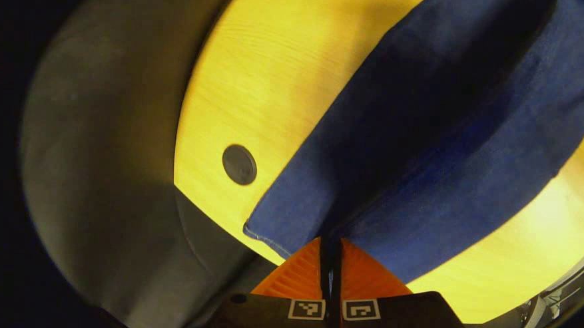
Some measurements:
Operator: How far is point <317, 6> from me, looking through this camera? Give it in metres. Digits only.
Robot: 0.152
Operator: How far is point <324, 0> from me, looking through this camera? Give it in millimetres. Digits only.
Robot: 147
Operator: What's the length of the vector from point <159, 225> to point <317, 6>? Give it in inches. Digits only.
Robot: 16.2
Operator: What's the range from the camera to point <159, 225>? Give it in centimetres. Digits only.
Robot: 30.3
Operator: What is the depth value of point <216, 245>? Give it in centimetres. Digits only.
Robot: 46.6
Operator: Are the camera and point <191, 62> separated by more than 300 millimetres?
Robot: No
